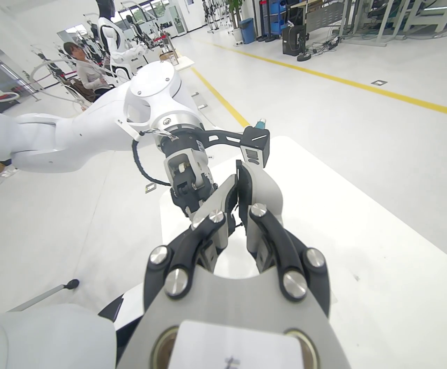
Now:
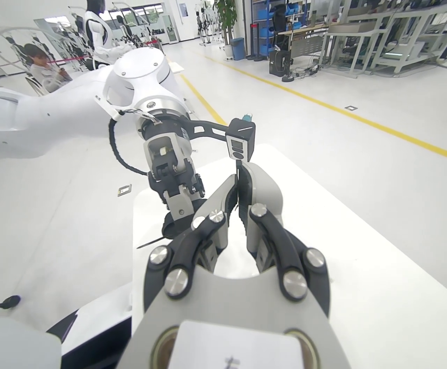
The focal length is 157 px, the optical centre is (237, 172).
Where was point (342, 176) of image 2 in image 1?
[369, 162]
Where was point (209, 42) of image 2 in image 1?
[216, 28]
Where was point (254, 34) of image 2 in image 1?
[263, 11]
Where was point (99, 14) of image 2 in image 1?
[110, 19]
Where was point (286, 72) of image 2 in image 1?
[302, 50]
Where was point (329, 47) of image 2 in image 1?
[351, 13]
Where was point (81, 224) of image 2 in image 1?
[118, 218]
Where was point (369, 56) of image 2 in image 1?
[402, 16]
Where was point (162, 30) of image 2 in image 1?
[170, 23]
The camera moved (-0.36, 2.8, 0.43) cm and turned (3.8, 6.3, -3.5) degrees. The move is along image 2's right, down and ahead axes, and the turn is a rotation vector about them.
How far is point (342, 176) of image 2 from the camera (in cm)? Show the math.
Match in image 1: (369, 162)
Lens distortion: small
Corrected for the turn = (369, 162) rotated by (-3.8, -6.3, 3.5) degrees = (342, 180)
Disparity in y = 180 - 176 = 4 px, too small to triangulate
Depth ≈ 136.3 cm
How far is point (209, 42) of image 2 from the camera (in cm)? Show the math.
Match in image 1: (216, 28)
Lens distortion: small
Corrected for the turn = (216, 28) rotated by (-3.8, -6.3, 3.5) degrees = (208, 42)
Disparity in x = 208 - 209 = -1 px, too small to triangulate
Depth ≈ 566.7 cm
